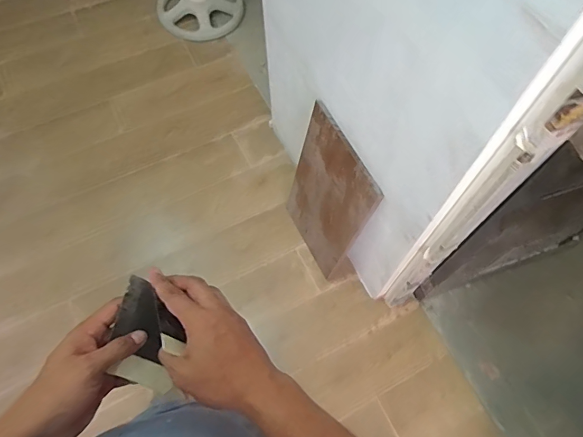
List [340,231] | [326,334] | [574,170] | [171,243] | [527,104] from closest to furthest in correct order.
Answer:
[527,104] → [574,170] → [340,231] → [326,334] → [171,243]

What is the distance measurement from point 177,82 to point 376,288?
4.418 ft

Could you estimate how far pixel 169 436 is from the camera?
1.337ft

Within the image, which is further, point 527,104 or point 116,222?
point 116,222

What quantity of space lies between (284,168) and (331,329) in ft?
2.222

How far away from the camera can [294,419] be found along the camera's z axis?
15.16 inches

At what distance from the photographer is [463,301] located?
1.529 meters

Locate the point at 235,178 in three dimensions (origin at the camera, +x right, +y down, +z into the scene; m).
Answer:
(-0.231, -0.166, 1.768)

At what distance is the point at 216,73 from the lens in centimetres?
202.0

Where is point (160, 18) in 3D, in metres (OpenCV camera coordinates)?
(-0.646, -0.994, 2.137)

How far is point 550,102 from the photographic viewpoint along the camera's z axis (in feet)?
1.694

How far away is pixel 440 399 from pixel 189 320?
1233mm

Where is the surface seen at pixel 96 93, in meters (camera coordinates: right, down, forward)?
(-0.908, -0.589, 2.047)

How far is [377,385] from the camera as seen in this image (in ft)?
4.687

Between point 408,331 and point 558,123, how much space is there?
43.29 inches

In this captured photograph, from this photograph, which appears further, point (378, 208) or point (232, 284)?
point (232, 284)

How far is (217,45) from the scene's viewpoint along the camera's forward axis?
2073 millimetres

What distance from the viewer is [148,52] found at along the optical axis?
211.9 centimetres

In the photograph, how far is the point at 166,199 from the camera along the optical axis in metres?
1.770

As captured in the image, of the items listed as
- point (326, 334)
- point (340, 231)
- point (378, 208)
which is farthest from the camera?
point (326, 334)

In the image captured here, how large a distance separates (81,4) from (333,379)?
2245mm

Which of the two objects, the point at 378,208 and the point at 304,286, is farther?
the point at 304,286

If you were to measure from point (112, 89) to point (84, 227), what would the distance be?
715mm
